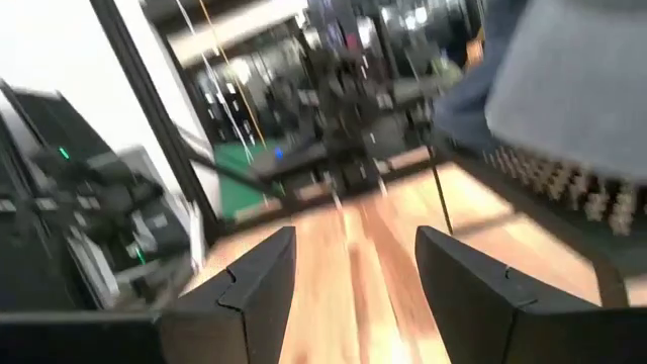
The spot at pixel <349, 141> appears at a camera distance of 71.9 cm.
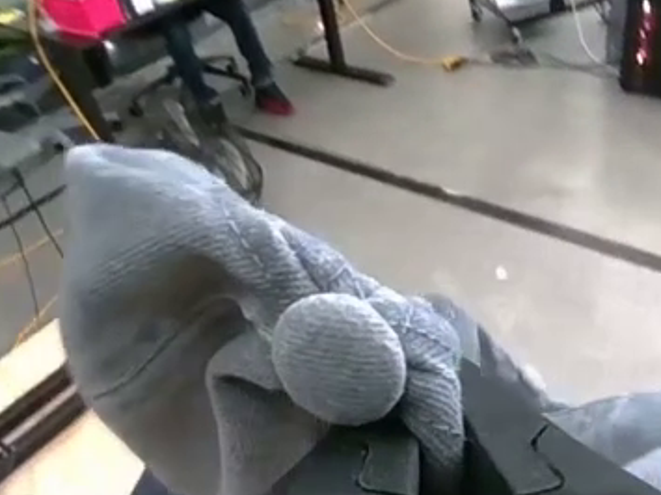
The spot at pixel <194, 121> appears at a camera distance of 243.8 cm.
